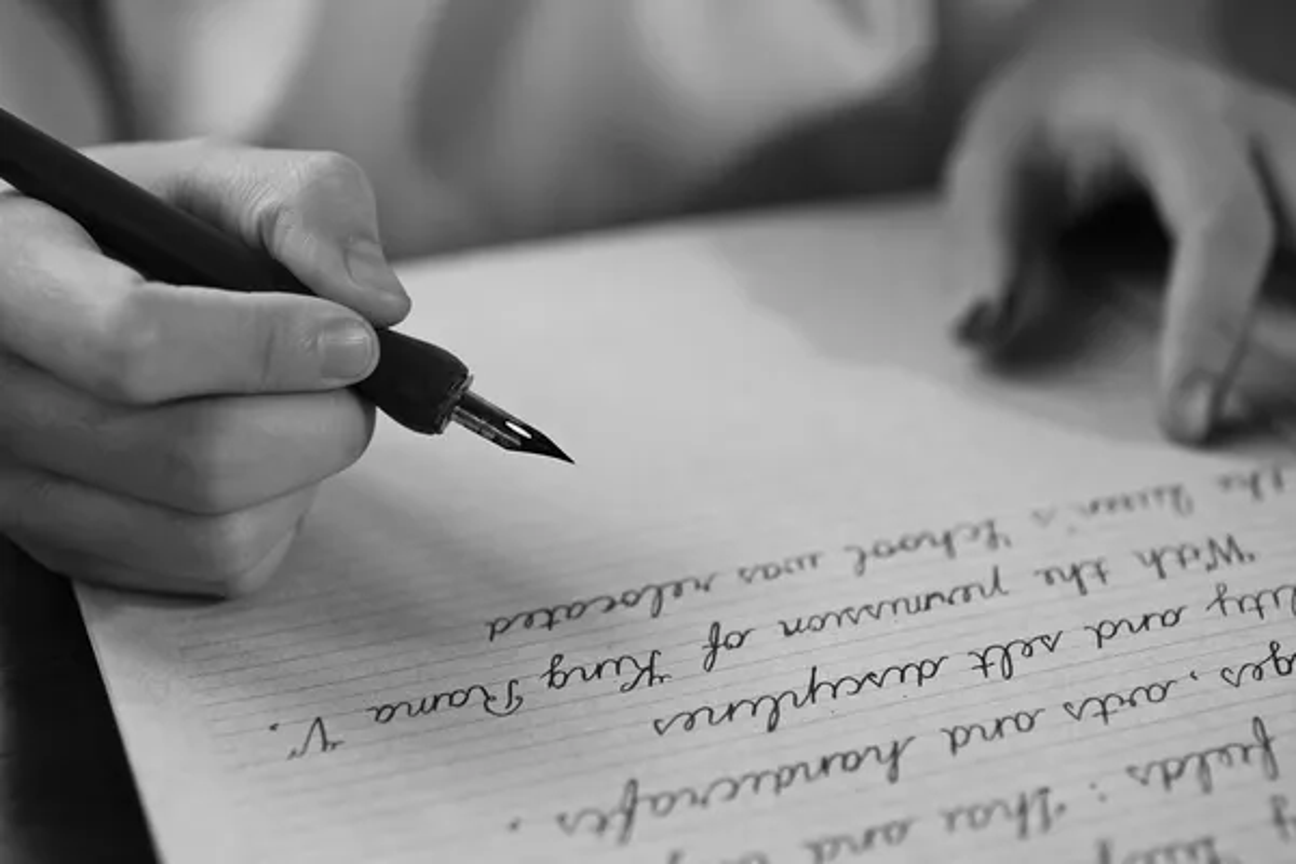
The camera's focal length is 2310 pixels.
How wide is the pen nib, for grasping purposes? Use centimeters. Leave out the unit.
0.5
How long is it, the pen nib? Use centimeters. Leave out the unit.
2.1
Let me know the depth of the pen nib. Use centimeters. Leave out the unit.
37.3
